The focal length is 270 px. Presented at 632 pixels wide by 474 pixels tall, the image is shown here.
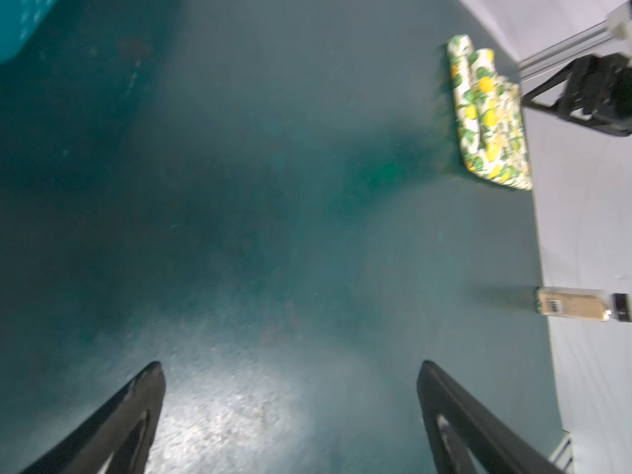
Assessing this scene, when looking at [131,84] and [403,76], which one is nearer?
[131,84]

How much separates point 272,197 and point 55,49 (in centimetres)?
14.0

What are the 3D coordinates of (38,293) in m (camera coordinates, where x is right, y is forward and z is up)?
(-0.130, 0.113, -0.025)

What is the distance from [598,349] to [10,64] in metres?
0.83

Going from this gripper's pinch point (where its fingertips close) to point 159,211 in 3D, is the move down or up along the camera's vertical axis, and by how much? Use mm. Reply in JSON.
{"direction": "up", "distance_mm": 62}

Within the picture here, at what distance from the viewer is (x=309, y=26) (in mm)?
235

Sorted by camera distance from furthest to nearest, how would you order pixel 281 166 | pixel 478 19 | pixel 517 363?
pixel 478 19
pixel 517 363
pixel 281 166

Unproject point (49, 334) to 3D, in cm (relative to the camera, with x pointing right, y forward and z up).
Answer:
(-12.6, 11.4, -4.3)

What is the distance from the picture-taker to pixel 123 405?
69 mm

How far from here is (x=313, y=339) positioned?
0.21 metres

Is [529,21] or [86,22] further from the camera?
[529,21]

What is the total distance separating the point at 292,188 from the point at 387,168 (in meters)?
0.12

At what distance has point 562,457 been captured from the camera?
0.54 metres

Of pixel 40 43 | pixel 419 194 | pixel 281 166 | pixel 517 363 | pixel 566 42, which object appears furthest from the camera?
pixel 566 42

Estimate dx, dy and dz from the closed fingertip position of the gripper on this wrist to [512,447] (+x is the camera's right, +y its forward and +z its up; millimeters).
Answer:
(54, -29, 4)

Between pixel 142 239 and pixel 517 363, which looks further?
pixel 517 363

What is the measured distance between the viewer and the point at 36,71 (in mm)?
116

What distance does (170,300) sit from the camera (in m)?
0.15

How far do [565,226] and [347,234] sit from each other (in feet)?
1.86

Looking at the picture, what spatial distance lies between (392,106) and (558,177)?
48.5cm

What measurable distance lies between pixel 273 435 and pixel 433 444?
0.418 feet

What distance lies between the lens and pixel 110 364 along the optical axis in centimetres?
12.8

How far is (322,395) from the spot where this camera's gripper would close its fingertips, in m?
0.13

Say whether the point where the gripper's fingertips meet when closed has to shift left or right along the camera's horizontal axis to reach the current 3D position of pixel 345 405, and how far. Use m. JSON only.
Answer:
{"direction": "right", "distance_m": 0.033}

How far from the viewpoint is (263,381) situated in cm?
18.0

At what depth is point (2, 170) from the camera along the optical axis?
0.11m

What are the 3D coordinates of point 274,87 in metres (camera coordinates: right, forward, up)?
(-0.034, 0.205, 0.111)
